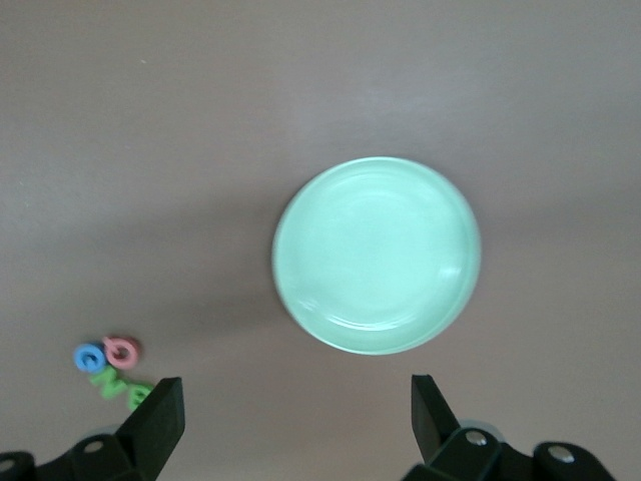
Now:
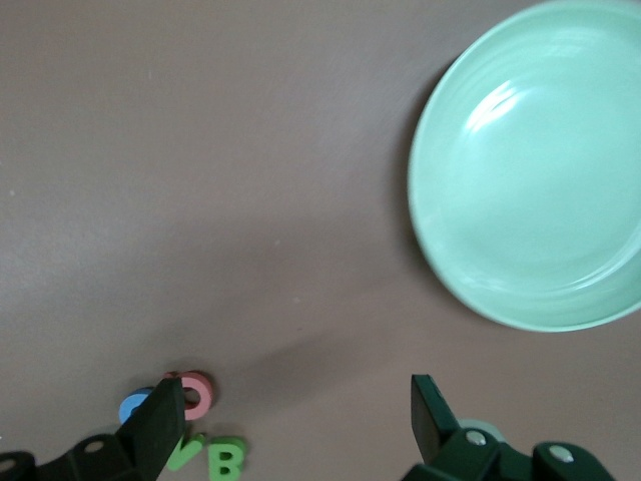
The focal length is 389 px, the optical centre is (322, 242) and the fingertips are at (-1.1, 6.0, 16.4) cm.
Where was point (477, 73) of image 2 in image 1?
[338, 181]
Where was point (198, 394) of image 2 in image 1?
[128, 352]
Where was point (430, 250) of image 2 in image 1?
[280, 284]
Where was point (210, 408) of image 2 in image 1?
[136, 362]
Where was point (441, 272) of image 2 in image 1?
[283, 296]
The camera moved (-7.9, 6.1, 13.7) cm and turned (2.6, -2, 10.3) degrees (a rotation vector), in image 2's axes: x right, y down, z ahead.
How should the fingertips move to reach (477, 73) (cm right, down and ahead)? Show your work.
Same point in image 1: (338, 181)
Lens distortion: small
With the camera's turn undone = (338, 181) rotated by (-2.6, 2, -10.3) degrees = (342, 196)
Shift in x = 342 − 477 = -135 px
Pixels from centre = 342 − 322 = 20 px
Depth = (focal length × move right − pixels from centre × move ahead) / shift = (389 × (-7.9) − 20 × 13.7) / (-135) = (-3073.1 − 274) / (-135) = -3347.1 / (-135) = 24.8 cm
Right of the camera = (x − centre x) × depth / focal length = (477 − 322) × 24.8 / 389 = 9.9 cm
Down from the camera = (y − centre y) × depth / focal length = (73 − 242) × 24.8 / 389 = -10.8 cm
From the fingertips = (right, down, depth) − fingertips = (9.9, -10.8, 24.8) − (-1.1, 6.0, 16.4) = (11.0, -16.8, 8.4) cm
Between the fingers? no
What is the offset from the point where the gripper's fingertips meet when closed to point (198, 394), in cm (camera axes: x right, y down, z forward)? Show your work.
Same point in image 1: (128, 352)
Lens distortion: small, but the shift is too small to rely on once the turn is undone
Estimated depth ≈ 27.7 cm
Right of the camera = (x − centre x) × depth / focal length = (198 − 322) × 27.7 / 389 = -8.8 cm
Down from the camera = (y − centre y) × depth / focal length = (394 − 242) × 27.7 / 389 = 10.8 cm
From the fingertips = (right, down, depth) − fingertips = (-8.8, 10.8, 27.7) − (-1.1, 6.0, 16.4) = (-7.7, 4.8, 11.3) cm
Between the fingers? no
